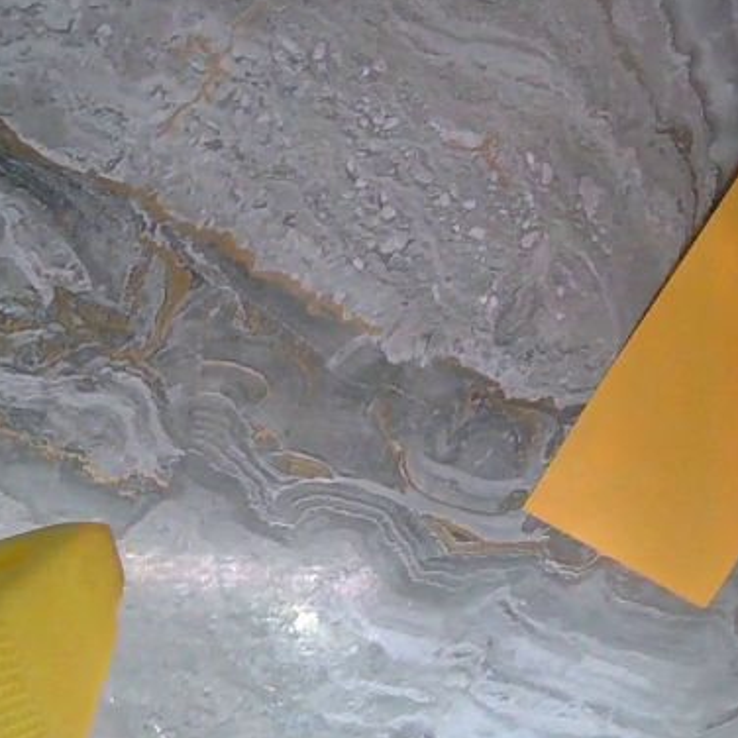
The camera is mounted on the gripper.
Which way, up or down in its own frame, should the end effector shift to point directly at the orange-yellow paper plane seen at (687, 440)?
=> Down.
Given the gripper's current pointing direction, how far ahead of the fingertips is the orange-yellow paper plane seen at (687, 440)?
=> 12.8 centimetres.
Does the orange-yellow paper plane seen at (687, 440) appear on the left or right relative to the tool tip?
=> Right.
